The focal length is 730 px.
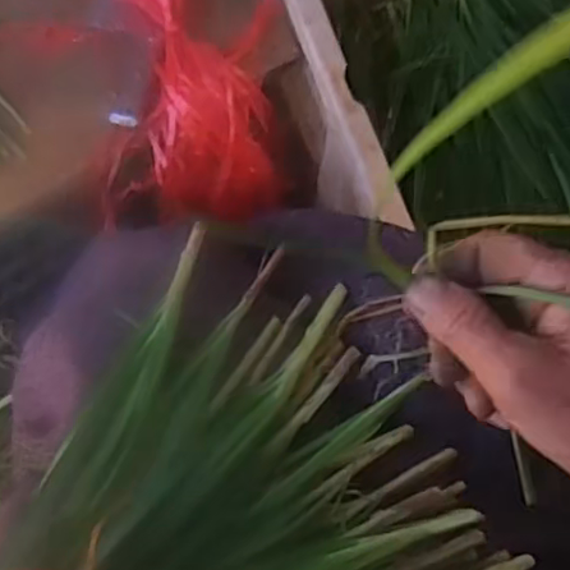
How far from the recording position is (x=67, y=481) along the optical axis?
0.365 meters

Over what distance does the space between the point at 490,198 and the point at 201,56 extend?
1.030 feet

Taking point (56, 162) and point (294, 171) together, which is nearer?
point (56, 162)

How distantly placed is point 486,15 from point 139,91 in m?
0.411

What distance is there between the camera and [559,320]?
11.40 inches

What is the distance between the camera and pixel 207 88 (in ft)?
2.317

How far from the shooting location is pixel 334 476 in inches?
14.64

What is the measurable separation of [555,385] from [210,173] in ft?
1.689

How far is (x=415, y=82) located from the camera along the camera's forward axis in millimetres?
825

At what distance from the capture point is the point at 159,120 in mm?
702

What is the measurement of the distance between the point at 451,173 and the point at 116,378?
1.654ft

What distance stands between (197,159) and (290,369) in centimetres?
37.4

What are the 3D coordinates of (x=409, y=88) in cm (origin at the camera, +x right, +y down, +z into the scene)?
(12.6, -20.2, 82.6)

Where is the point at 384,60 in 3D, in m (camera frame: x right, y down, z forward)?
(0.103, -0.241, 0.859)

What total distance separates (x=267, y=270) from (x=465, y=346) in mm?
160

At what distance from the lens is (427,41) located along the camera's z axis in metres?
0.848

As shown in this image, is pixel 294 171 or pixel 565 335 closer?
pixel 565 335

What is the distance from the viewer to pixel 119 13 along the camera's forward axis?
75.5 cm

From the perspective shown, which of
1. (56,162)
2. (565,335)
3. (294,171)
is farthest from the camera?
(294,171)

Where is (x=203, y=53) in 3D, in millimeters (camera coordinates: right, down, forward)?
(-78, -212, 706)

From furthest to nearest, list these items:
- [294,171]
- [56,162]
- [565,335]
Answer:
[294,171] → [56,162] → [565,335]

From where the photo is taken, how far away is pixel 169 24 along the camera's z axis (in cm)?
72.3
